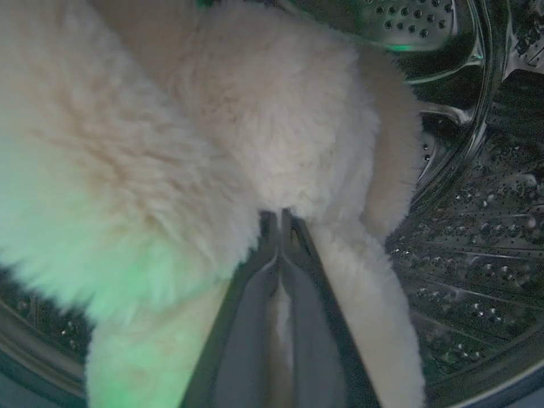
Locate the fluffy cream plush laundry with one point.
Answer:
(166,141)

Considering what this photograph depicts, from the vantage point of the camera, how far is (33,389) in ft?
0.46

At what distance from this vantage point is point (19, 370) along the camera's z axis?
140mm

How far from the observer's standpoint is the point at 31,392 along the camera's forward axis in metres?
0.14

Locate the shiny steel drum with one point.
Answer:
(523,244)

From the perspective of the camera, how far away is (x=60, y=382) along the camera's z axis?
0.502 ft

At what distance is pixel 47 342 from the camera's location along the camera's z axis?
15.7 centimetres

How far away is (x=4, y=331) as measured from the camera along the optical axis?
0.14 m

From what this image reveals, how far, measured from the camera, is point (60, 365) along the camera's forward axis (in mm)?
157
